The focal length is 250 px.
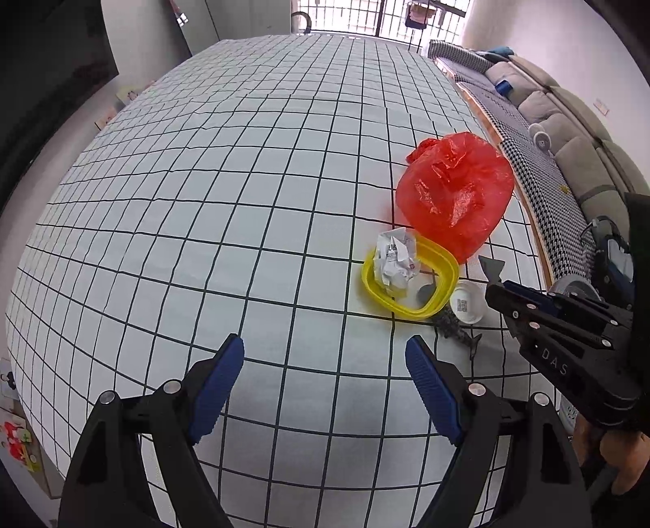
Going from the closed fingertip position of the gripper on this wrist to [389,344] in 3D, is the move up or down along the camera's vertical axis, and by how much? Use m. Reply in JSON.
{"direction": "down", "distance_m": 0.022}

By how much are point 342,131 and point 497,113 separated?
1.509 metres

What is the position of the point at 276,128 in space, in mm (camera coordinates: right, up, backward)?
(-66, 194, -291)

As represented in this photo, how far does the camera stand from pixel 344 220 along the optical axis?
22.9 cm

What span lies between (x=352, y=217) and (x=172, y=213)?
18.9cm

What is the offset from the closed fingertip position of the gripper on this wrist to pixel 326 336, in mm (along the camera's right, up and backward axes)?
(1, -14, -53)

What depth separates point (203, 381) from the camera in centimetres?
7.9

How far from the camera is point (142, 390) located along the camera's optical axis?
0.150 meters

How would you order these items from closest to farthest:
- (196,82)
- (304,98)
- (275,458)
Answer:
(275,458), (304,98), (196,82)

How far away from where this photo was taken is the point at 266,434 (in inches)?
5.87

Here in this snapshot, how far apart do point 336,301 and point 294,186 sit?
128mm

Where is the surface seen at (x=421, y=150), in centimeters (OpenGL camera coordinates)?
(10.3, 13.0, -23.1)

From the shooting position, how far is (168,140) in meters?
0.281

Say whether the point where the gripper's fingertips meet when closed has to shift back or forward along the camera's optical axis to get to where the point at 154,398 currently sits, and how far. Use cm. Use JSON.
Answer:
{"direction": "back", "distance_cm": 6.6}

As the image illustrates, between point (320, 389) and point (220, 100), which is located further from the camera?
point (220, 100)

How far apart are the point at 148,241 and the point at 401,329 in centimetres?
25.5

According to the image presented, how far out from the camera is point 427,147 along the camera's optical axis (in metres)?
0.223

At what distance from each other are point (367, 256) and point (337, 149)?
0.488ft

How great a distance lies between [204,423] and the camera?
0.068 metres

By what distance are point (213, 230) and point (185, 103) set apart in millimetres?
342

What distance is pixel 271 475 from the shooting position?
5.29 inches

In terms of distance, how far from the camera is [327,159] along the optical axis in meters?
0.265

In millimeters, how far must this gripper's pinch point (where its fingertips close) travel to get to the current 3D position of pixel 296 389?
65

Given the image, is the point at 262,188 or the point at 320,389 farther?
the point at 262,188

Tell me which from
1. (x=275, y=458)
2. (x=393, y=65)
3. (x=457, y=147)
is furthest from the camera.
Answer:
(x=393, y=65)

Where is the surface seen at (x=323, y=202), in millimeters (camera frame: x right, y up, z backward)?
(-2, 68, -237)

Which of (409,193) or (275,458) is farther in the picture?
(409,193)
